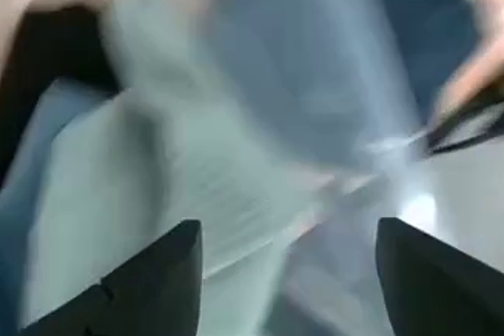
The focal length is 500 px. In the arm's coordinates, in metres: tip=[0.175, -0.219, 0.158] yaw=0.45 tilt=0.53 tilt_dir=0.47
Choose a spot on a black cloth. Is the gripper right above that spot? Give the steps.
Black cloth: pixel (56, 50)
Spot straight below the gripper: (92, 92)
Gap right in the picture ~ -0.013 m
Gap up in the picture ~ 0.021 m
Picture right, in the arm's axes = (cos(yaw), sin(yaw)) = (cos(0.45), sin(0.45)) = (0.900, 0.435)
Picture up, in the arm's axes = (-sin(yaw), cos(yaw)) = (-0.435, 0.900)
Move = gap right * picture right + gap up * picture up = -0.013 * (0.900, 0.435) + 0.021 * (-0.435, 0.900) = (-0.021, 0.013) m
New position = tip + move = (0.175, -0.219) + (-0.021, 0.013) = (0.154, -0.206) m
Length of the move = sqrt((-0.021)**2 + 0.013**2) = 0.025 m
Lined up (within 0.02 m)? 0.025 >= 0.02, so no
